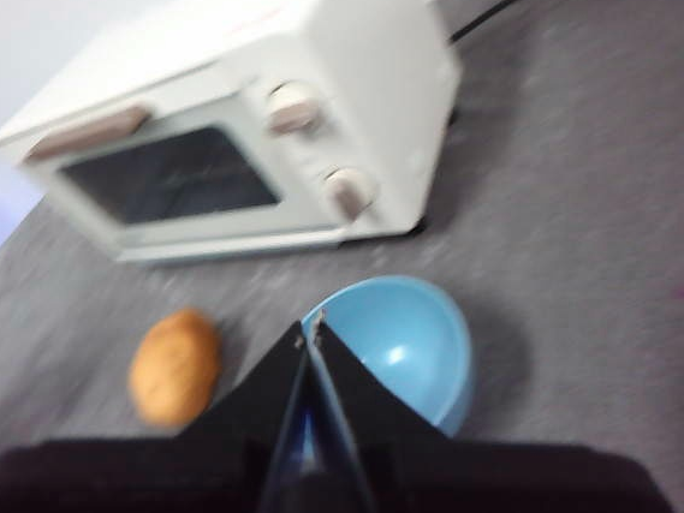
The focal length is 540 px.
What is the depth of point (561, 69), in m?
0.495
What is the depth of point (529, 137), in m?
0.453
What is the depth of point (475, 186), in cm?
44.4
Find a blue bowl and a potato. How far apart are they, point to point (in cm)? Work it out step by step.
Blue bowl: at (399, 322), depth ≈ 35.4 cm
Potato: at (174, 367), depth ≈ 40.4 cm
Gap in the image plane ≈ 16.4 cm
Depth gap = 40.4 − 35.4 = 5.0 cm
Distance = √(gap in the image plane² + depth gap²) = √(16.4² + 5.0²) = 17.1 cm
